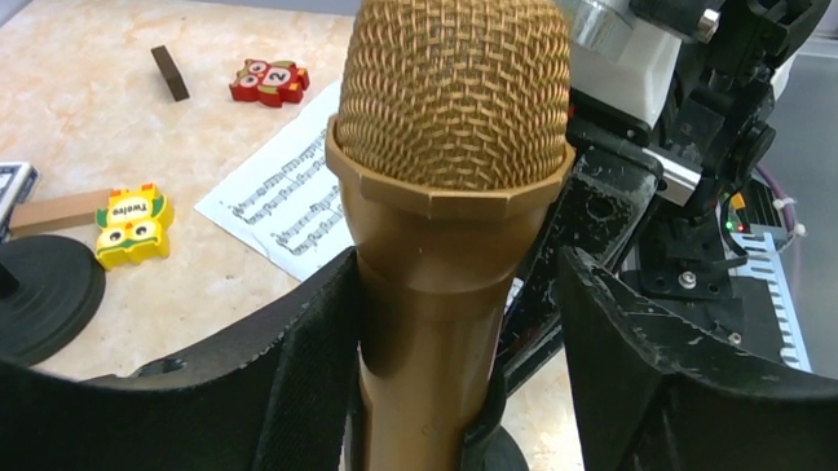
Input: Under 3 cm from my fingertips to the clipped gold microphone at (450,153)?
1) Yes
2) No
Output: 2) No
